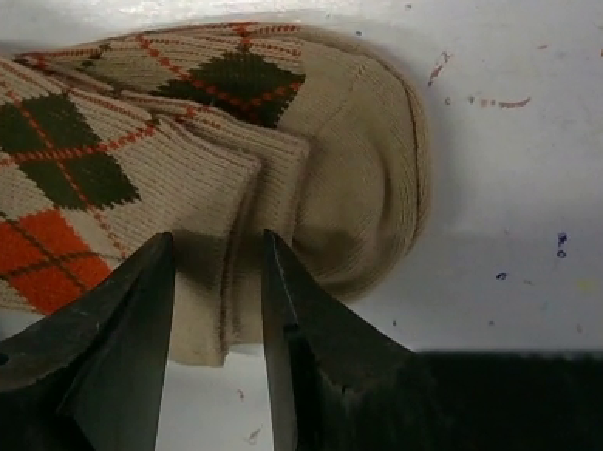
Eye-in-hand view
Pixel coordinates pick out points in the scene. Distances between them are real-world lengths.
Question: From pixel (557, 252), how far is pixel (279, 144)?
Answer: roughly 73 millimeters

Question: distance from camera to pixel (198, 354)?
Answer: roughly 171 millimeters

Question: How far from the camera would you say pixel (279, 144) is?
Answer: roughly 145 millimeters

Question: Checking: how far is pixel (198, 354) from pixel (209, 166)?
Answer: roughly 57 millimeters

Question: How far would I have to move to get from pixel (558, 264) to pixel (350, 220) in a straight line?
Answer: roughly 51 millimeters

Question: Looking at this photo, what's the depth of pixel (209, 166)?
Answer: roughly 145 millimeters

